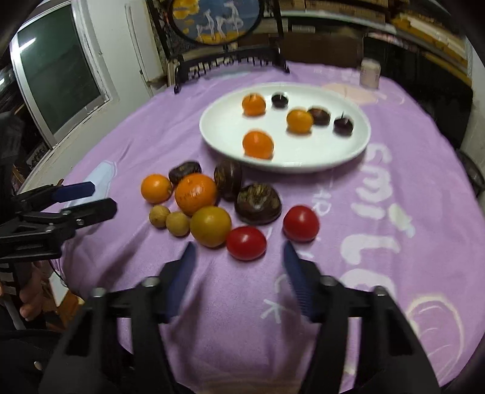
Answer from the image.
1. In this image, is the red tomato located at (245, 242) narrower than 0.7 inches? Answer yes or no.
No.
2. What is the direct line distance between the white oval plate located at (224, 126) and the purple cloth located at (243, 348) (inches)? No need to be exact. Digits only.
12
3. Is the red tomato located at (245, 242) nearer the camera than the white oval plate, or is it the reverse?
red tomato
